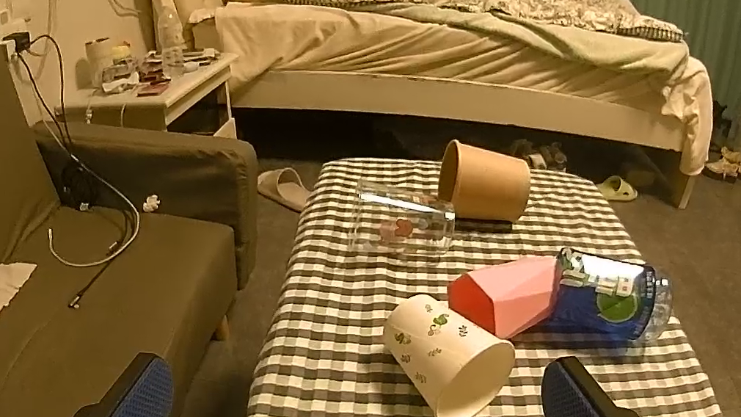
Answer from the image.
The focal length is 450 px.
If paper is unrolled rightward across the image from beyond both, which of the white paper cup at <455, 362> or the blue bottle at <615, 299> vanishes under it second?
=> the blue bottle
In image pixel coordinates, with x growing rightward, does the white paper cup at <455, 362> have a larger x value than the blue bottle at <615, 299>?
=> no
